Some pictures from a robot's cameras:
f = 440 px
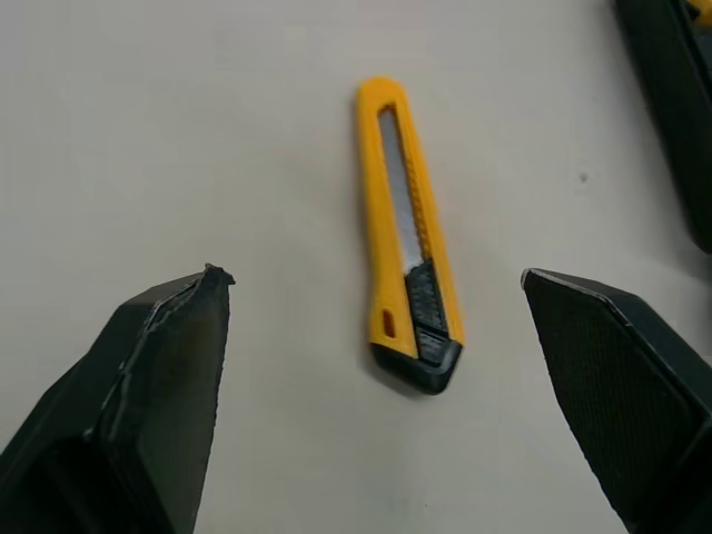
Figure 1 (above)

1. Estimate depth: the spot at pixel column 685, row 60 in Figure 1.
approx. 8.3 inches
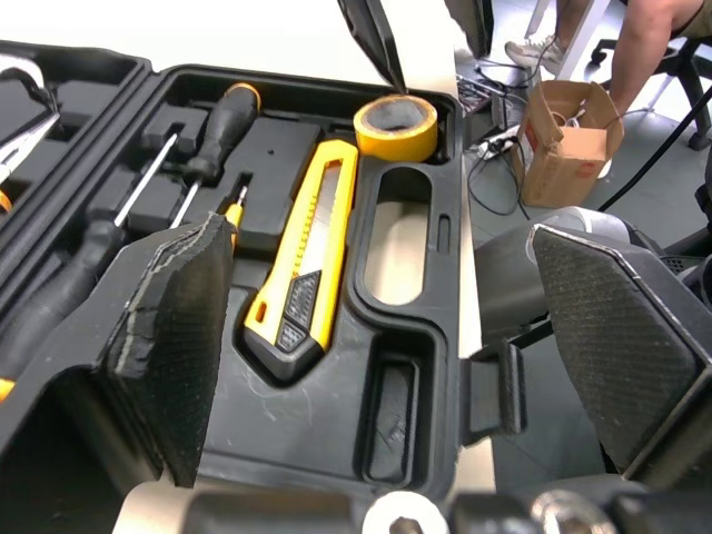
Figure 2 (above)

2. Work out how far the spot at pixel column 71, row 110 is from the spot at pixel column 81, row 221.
approx. 3.4 inches
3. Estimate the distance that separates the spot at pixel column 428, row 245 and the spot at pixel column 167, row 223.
approx. 4.7 inches
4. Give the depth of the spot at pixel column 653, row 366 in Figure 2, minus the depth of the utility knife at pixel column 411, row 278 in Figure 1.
-4.6 inches
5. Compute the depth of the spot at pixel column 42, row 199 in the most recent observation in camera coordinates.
approx. 7.9 inches
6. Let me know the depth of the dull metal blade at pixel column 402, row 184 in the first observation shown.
approx. 7.9 inches
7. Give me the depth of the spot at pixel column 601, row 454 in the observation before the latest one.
approx. 2.9 inches
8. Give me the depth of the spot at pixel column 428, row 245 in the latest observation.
approx. 7.6 inches
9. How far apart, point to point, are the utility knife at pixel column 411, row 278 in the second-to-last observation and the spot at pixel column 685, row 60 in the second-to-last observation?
approx. 7.0 inches
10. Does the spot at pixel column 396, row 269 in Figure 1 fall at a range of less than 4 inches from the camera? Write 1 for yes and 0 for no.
0
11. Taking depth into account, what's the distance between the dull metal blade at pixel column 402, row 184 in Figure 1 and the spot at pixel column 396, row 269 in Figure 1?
approx. 1.8 inches
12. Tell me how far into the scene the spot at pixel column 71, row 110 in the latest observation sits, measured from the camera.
approx. 9.7 inches
